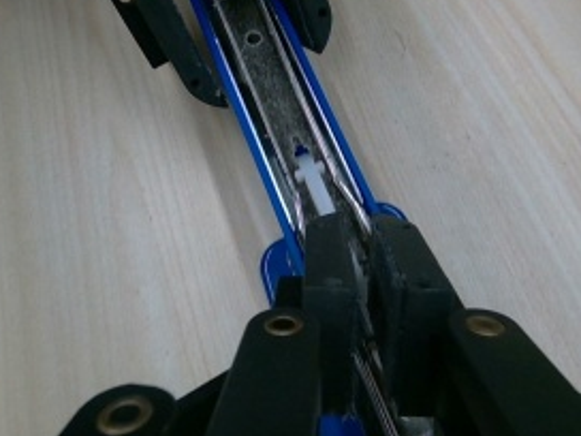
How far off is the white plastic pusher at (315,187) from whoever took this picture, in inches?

The white plastic pusher at (315,187) sits about 4.3 inches away.

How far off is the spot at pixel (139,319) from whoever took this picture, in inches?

The spot at pixel (139,319) sits about 6.0 inches away.

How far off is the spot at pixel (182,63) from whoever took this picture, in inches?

The spot at pixel (182,63) sits about 5.3 inches away.

